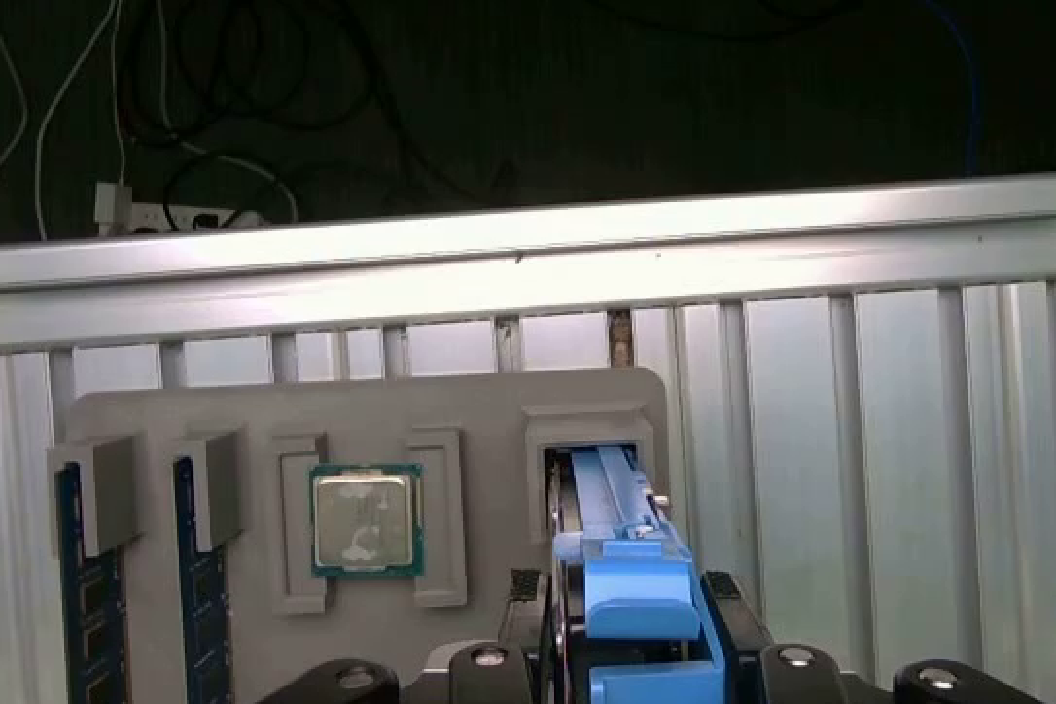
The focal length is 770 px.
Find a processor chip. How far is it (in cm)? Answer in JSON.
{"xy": [364, 504], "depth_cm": 25.4}
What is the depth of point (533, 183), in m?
1.10
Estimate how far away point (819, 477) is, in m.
0.28
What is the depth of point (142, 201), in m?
1.10
